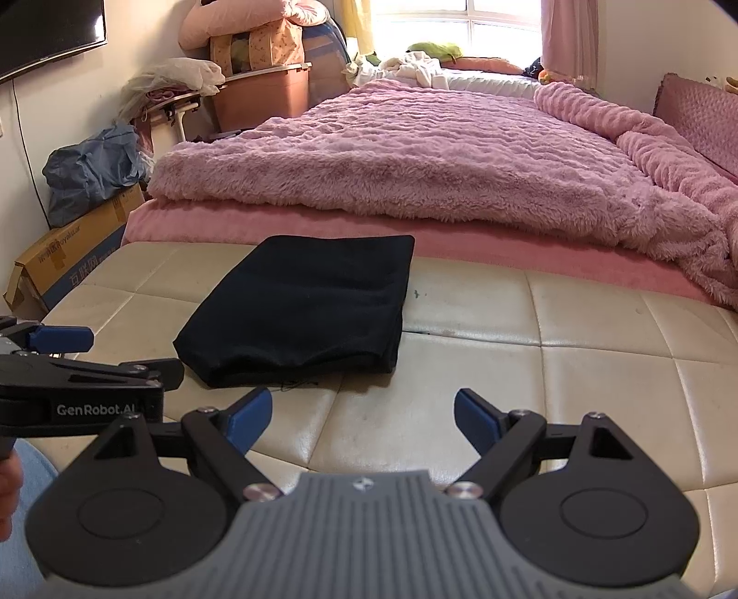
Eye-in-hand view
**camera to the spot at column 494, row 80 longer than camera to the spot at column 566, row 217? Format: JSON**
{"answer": true}

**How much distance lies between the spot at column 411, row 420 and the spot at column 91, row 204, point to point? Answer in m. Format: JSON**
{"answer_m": 1.392}

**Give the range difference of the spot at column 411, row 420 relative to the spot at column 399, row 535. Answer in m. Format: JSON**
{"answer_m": 0.247}

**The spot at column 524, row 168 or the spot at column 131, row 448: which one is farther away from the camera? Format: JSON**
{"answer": "spot at column 524, row 168"}

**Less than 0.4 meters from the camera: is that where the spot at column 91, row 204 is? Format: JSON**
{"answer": false}

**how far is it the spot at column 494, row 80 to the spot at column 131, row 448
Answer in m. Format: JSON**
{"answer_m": 2.383}

